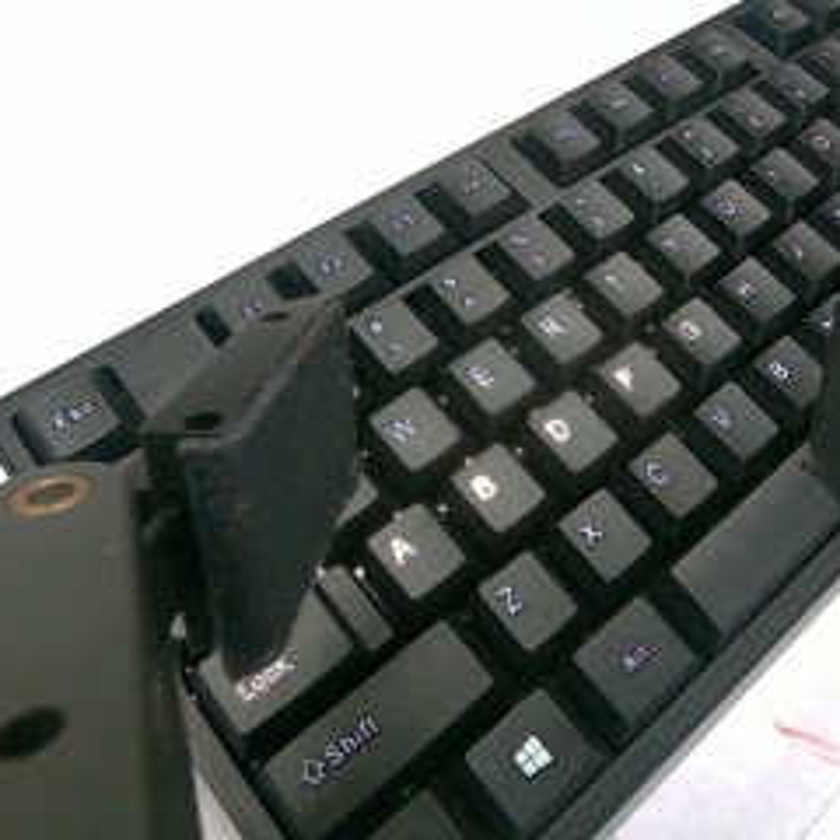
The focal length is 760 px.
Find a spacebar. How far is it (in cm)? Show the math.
Pixel: (764, 544)
Edges: (724, 518), (786, 579)
Size in pixels = sqrt((786 - 724)**2 + (579 - 518)**2) = 87 px
Actual size ~ 1.6 cm
Depth = focal length * actual size / size in pixels = 760 * 1.6 / 87 = 14.0 cm
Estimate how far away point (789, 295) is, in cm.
17.0
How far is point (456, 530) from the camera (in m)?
0.138
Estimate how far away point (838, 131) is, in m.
0.199
